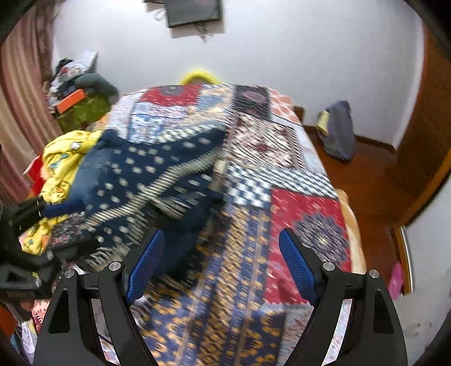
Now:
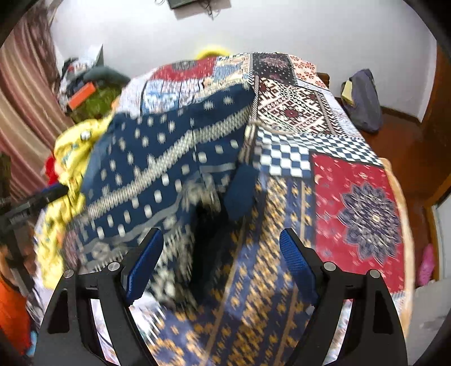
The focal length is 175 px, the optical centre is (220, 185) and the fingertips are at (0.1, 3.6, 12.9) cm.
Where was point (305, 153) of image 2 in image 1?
[267, 187]
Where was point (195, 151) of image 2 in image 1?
[176, 184]
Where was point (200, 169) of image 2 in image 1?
[180, 196]
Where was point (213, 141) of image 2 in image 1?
[190, 175]
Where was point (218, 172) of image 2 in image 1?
[194, 198]
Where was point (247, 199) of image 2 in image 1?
[215, 221]
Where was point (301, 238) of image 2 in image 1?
[257, 254]
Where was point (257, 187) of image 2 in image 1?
[223, 213]
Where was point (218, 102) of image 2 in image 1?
[196, 143]
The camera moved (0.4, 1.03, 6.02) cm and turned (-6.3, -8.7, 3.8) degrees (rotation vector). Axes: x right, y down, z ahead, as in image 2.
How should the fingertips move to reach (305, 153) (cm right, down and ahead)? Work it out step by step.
Same point in image 1: (267, 187)
Lens distortion: too large to triangulate
Depth by eye ~ 23.3 cm
Right of the camera ~ 12.7 cm
Down from the camera ~ -4.8 cm
From the fingertips = (right, down, depth) - fingertips = (12.7, -4.8, 23.3) - (0.1, 3.6, 12.9) = (12.6, -8.4, 10.4) cm
Between the fingers? no
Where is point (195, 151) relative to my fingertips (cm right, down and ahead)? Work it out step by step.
Same point in image 1: (176, 184)
Lens distortion: small
Corrected for the turn = (176, 184) rotated by (6.3, 8.7, -3.8) degrees = (203, 167)
Shift in y = 167 - 151 = 16 px
Pixels from centre = 167 - 185 = -18 px
Depth = (focal length * move down - pixels from centre * move ahead) / shift = (175 * 1.03 - (-18) * 6.02) / 16 = (180.25 - (-108.36)) / 16 = 288.61 / 16 = 18.0 cm
Right of the camera = (x - centre x) * depth / focal length = (195 - 220) * 18.0 / 175 = -2.6 cm
Down from the camera = (y - centre y) * depth / focal length = (151 - 185) * 18.0 / 175 = -3.5 cm
From the fingertips = (right, down, depth) - fingertips = (-2.6, -3.5, 18.0) - (0.1, 3.6, 12.9) = (-2.7, -7.1, 5.1) cm
Between the fingers? no
